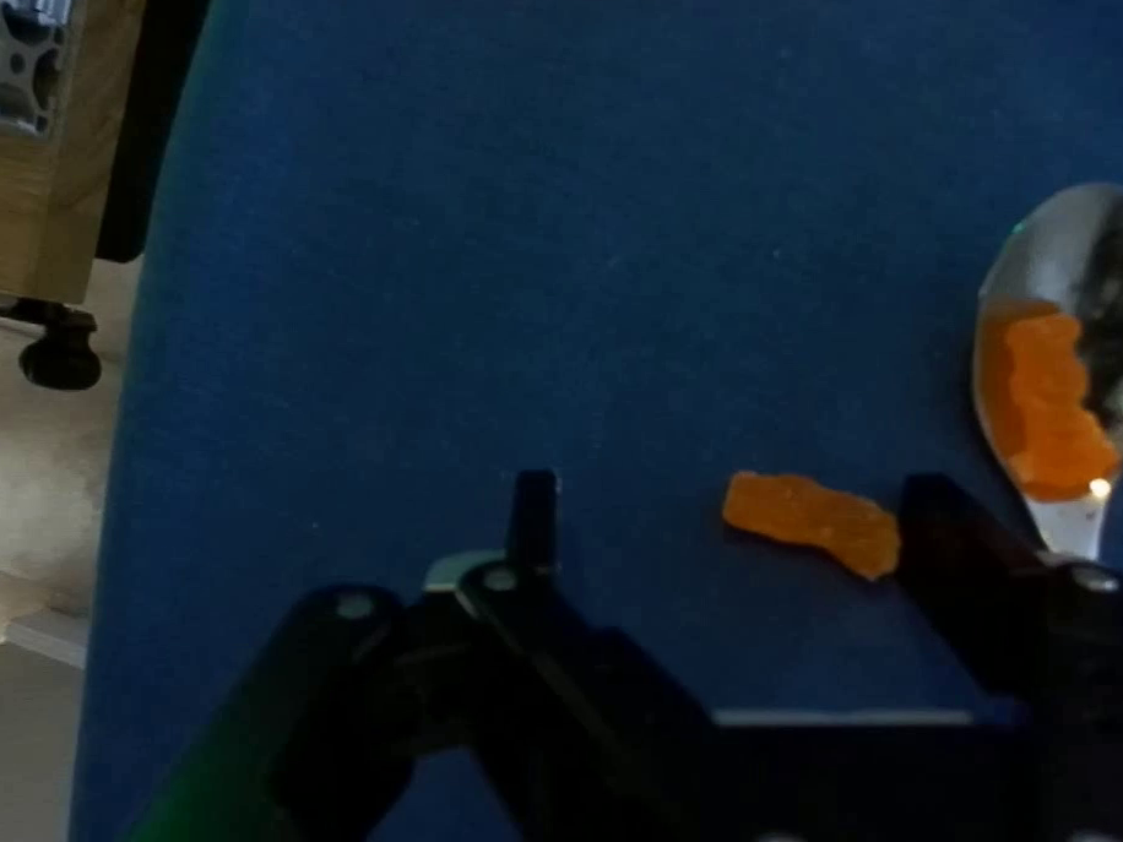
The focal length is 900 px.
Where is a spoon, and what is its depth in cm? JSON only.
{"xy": [1088, 261], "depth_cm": 15.6}
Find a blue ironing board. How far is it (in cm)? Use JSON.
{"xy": [592, 206], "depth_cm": 17.4}
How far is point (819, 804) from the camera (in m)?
0.07
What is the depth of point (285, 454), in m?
0.18
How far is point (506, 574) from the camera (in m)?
0.12
